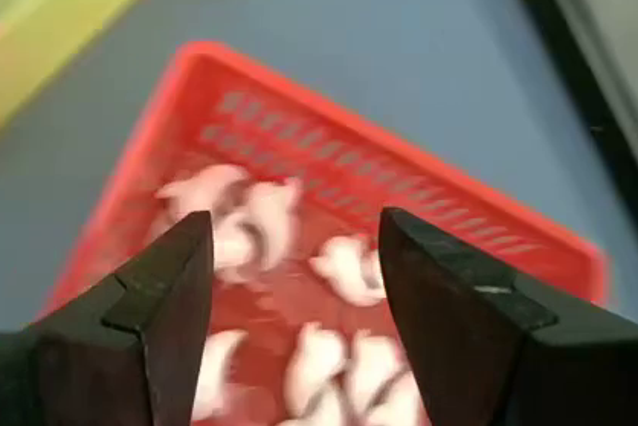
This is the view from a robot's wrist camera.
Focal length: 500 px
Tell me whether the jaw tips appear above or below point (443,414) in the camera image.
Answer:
above
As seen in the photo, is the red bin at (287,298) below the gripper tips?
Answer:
yes
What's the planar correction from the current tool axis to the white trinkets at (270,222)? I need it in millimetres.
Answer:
2mm to the left and 29mm down
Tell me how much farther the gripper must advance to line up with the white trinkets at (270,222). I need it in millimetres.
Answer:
64mm
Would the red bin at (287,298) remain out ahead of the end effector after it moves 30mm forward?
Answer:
yes
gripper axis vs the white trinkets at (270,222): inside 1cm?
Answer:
no
